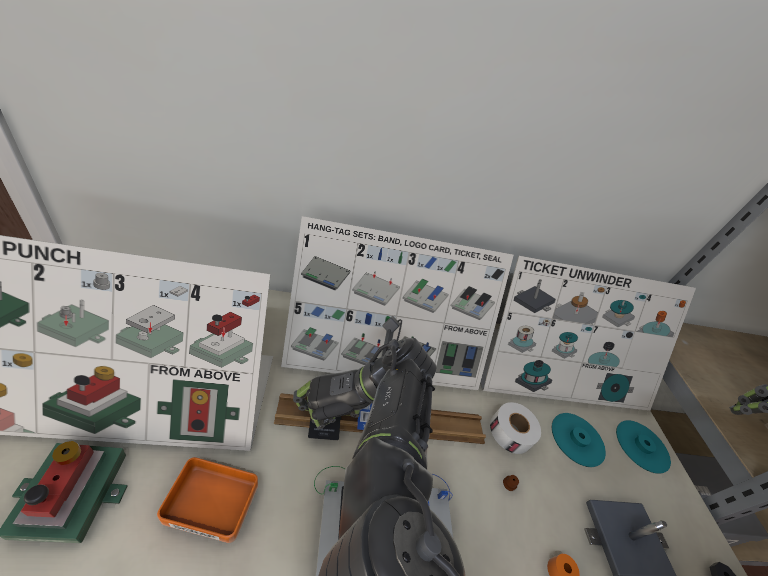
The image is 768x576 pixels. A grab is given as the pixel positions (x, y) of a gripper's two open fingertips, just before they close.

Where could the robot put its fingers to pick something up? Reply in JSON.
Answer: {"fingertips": [[500, 493], [518, 474]]}

